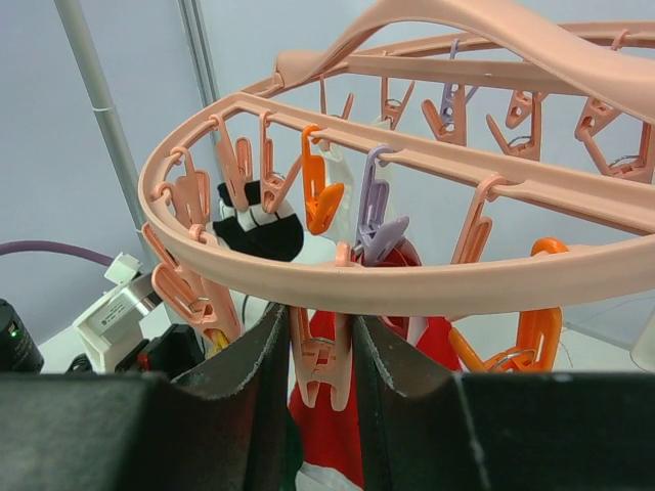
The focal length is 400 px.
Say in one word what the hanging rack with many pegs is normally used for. Drying
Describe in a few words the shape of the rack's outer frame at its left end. Rounded, curved loop
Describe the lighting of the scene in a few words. Bright and fairly even
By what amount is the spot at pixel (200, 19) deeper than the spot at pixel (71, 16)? about 45.4 cm
